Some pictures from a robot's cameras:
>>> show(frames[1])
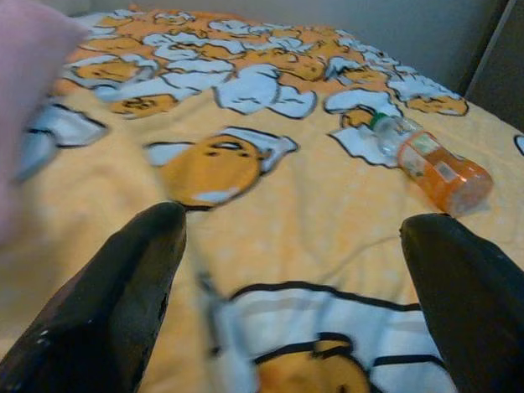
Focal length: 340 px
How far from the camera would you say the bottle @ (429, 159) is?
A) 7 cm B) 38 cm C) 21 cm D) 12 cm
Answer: B
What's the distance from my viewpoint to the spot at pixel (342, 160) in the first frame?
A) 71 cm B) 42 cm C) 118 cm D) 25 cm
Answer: B
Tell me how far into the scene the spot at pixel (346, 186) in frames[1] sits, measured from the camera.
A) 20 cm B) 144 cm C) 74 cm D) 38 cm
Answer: D
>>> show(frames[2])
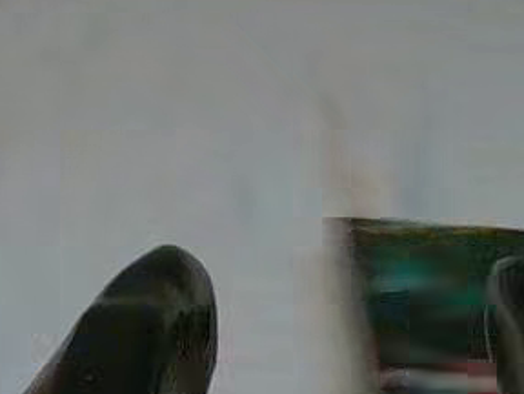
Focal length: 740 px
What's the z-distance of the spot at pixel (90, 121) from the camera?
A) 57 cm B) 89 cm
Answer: A
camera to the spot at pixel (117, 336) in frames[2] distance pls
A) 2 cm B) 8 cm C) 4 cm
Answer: B
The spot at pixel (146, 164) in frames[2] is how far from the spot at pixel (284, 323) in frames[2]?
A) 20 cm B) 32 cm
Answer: A
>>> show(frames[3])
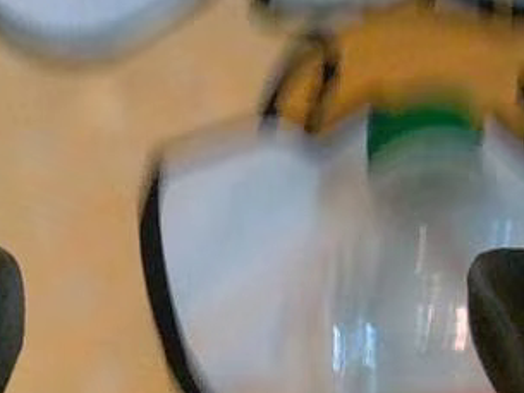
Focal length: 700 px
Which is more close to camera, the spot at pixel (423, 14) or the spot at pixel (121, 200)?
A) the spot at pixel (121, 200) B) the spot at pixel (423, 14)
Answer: A
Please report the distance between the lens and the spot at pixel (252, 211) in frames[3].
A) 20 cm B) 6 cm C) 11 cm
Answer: A
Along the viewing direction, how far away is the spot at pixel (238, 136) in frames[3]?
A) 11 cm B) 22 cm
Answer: B
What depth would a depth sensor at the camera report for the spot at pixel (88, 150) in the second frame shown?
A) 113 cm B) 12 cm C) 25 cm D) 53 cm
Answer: D
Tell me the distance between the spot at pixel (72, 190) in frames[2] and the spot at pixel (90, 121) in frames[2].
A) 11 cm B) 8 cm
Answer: A
